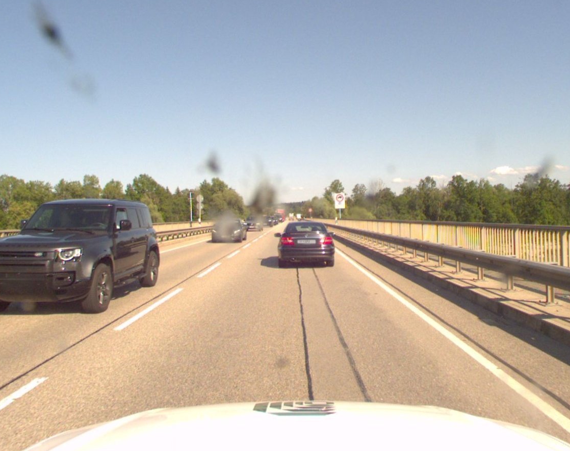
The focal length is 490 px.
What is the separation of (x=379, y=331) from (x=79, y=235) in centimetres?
517

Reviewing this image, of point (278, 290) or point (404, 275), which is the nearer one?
point (278, 290)

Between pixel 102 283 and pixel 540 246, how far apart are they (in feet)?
26.8

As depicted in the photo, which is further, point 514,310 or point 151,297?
point 151,297

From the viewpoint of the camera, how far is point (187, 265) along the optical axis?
51.7 ft

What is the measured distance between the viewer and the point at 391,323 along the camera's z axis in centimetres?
688

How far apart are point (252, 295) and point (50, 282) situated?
361cm

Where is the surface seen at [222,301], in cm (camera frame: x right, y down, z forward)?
(-113, 134, 898)

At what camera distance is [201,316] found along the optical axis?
7606 millimetres

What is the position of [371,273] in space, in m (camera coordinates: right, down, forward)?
(2.22, 1.23, 12.80)

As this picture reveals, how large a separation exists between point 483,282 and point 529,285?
0.84 m

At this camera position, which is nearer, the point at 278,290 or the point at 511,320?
the point at 511,320

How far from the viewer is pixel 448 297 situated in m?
9.03

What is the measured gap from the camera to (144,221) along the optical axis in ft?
36.2

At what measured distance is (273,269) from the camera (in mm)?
14377

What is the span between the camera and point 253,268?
14771 millimetres

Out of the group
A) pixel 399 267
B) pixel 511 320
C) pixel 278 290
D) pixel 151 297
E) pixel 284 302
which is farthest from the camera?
pixel 399 267

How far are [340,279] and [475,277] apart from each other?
10.1 ft

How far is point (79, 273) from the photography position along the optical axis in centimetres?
792

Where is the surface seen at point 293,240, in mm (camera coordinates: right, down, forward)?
(246, 412, 13799)

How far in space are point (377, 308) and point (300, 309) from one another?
1248 mm

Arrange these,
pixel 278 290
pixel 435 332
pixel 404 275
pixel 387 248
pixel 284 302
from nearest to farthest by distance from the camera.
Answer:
1. pixel 435 332
2. pixel 284 302
3. pixel 278 290
4. pixel 404 275
5. pixel 387 248

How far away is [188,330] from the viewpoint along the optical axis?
6675 millimetres
